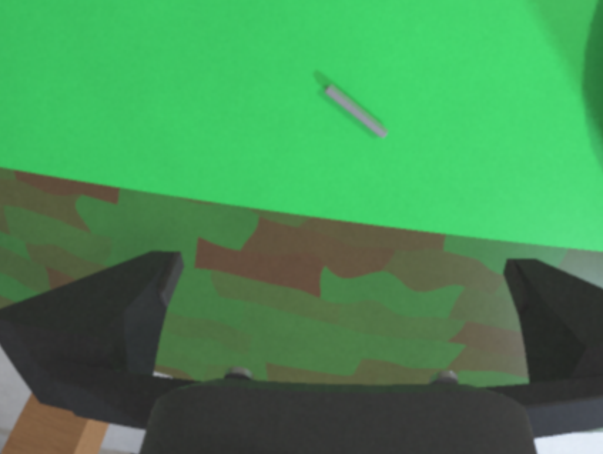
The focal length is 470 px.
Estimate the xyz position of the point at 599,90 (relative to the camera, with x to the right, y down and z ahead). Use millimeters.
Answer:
(175, -78, 229)

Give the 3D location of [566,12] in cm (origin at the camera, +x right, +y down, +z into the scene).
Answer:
(14.4, -11.5, 20.7)

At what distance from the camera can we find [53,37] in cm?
24.1

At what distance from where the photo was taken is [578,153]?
0.829 ft

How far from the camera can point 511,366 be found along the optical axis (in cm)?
36.5

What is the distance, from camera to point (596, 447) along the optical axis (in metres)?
1.78

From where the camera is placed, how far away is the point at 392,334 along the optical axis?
0.35m

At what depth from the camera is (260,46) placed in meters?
0.24

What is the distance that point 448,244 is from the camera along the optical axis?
0.30 meters

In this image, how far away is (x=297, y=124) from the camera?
261mm

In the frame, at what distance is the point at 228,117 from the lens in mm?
262
